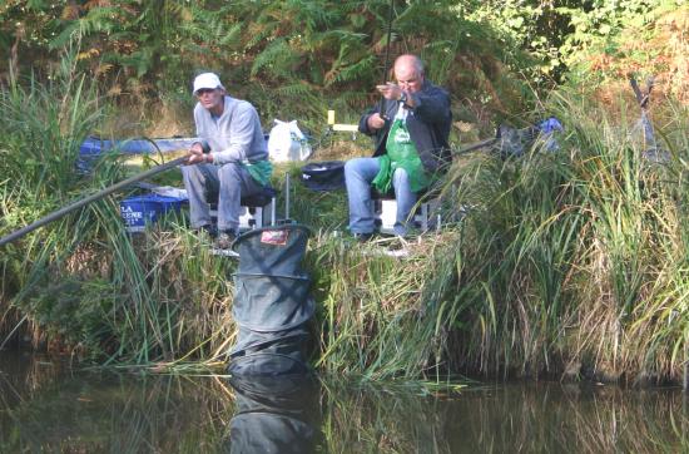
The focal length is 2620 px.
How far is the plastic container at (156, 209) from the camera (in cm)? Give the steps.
Opposite edges: (123, 220), (187, 199)
Real size ~ 40.4 cm
Apparent size = sqrt((187 - 123)**2 + (220 - 199)**2) = 67 px
Distance = focal length * real size / apparent size = 2620 * 40.4 / 67 = 1579.8 cm
